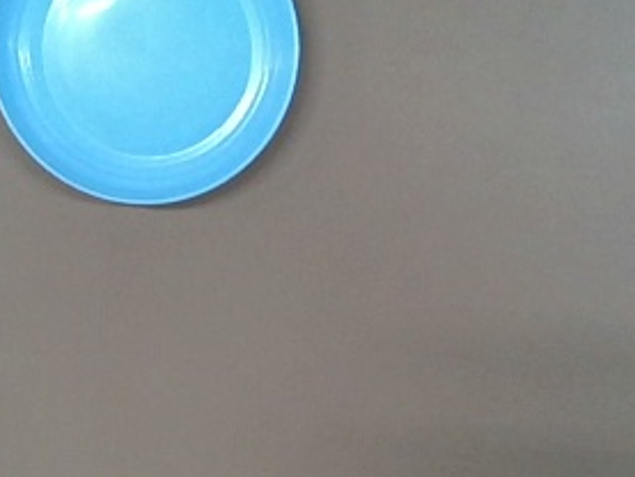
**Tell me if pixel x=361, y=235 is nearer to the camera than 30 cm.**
no

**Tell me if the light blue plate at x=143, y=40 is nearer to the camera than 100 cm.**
yes

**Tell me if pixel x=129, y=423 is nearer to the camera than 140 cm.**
yes

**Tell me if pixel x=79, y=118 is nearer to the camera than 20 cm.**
no

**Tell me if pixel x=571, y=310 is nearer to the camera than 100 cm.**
yes

